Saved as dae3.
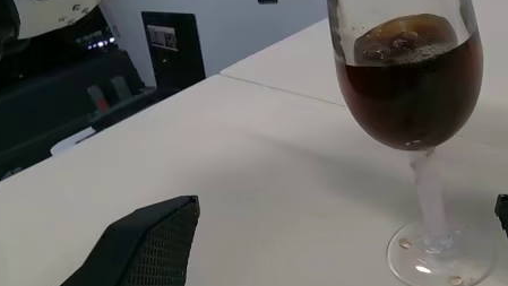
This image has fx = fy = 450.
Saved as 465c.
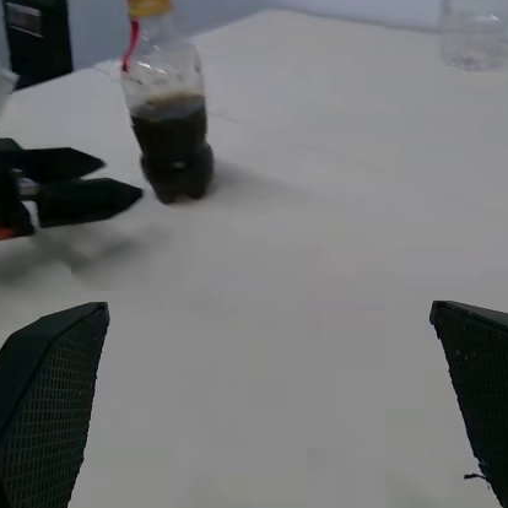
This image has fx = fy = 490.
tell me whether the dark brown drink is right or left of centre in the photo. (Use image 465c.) left
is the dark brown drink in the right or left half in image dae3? right
